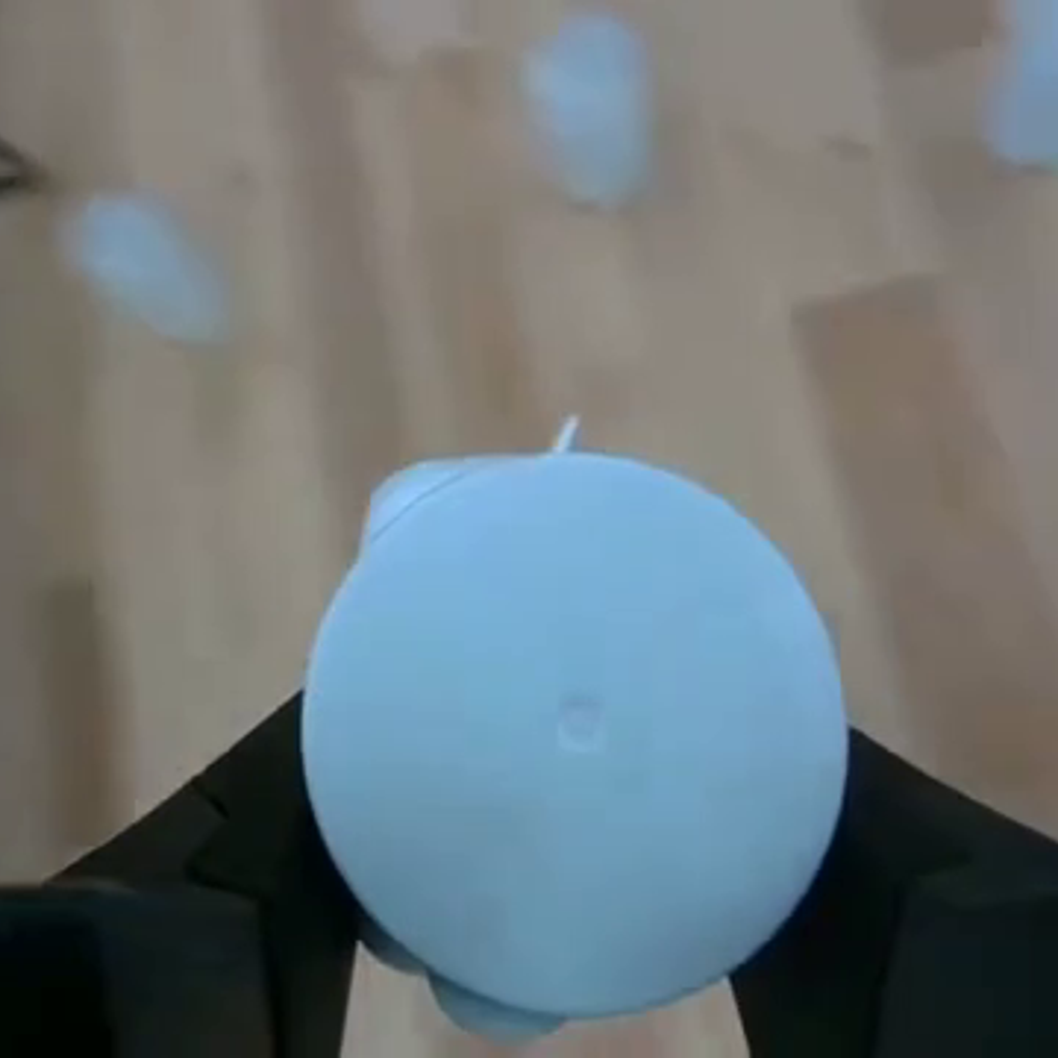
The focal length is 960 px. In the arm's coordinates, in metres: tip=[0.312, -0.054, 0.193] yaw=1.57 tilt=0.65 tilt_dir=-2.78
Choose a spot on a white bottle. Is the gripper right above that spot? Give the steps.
White bottle: pixel (571, 739)
Going straight down, the gripper lands at: (514, 705)
Offset right in the picture: about 0.011 m
Offset up in the picture: about -0.006 m
Picture right, in the arm's axes = (cos(yaw), sin(yaw)) = (cos(1.57), sin(1.57)) = (0.001, 1.000)
Picture up, in the arm's axes = (-sin(yaw), cos(yaw)) = (-1.000, 0.001)
Move = offset right * picture right + offset up * picture up = 0.011 * (0.001, 1.000) + (-0.006) * (-1.000, 0.001) = (0.006, 0.011) m
New position = tip + move = (0.312, -0.054) + (0.006, 0.011) = (0.318, -0.043) m
Distance to move = sqrt(0.006^2 + 0.011^2) = 0.013 m
Lined up (within 0.02 m)? 0.013 < 0.02, so yes
